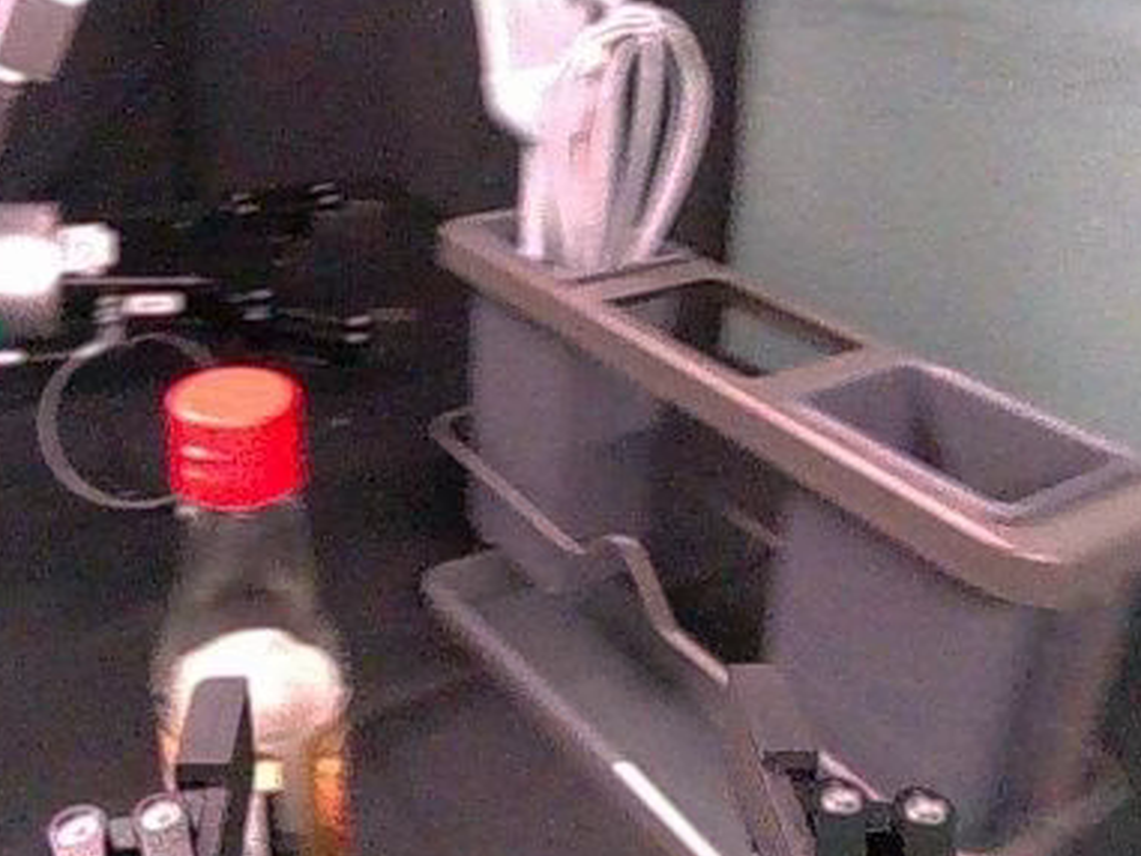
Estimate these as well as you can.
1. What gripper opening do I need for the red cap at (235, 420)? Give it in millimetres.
30 millimetres
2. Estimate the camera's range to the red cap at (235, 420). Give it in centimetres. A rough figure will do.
26 centimetres
